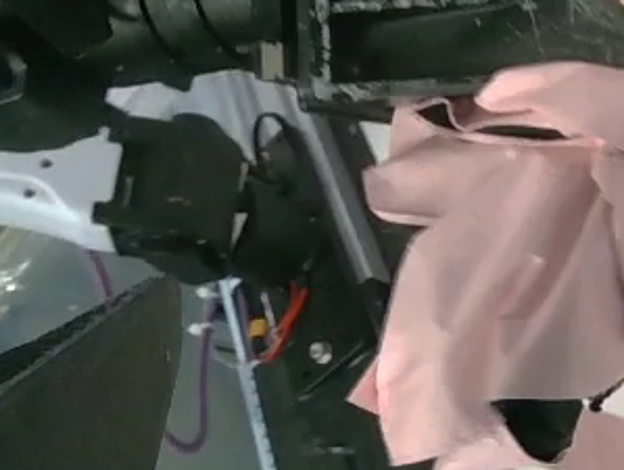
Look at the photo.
Estimate depth: point [360, 314]. A rough figure will do. Reply in plain English.
=> 52 cm, roughly.
Range to point [443, 207]? A rough figure will do. Reply in plain English.
=> Its depth is about 20 cm.
I'm trying to figure out if point [84, 159] or point [178, 454] is closer to the camera. Which? Reply in plain English.
=> Point [84, 159] is closer to the camera.
